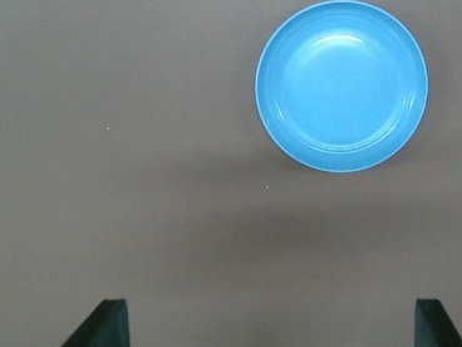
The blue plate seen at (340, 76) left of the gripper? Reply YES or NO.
NO.

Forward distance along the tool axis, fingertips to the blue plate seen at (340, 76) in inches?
16.3 inches.

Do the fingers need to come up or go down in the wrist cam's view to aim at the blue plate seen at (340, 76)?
Up.

